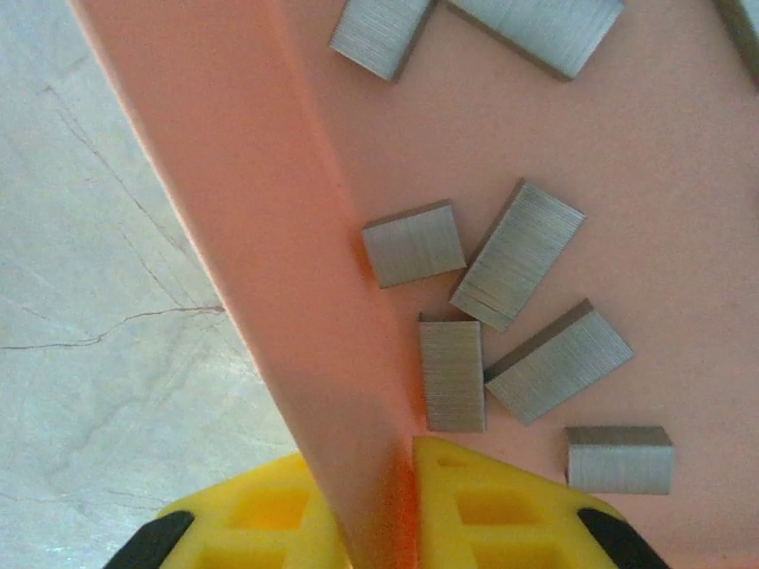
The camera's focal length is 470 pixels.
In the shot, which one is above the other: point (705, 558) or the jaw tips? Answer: the jaw tips
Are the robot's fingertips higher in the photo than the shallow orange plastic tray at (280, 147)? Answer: no
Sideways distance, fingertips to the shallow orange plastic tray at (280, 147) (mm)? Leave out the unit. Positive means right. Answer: -17
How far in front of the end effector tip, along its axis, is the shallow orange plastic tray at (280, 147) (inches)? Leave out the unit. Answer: 0.4
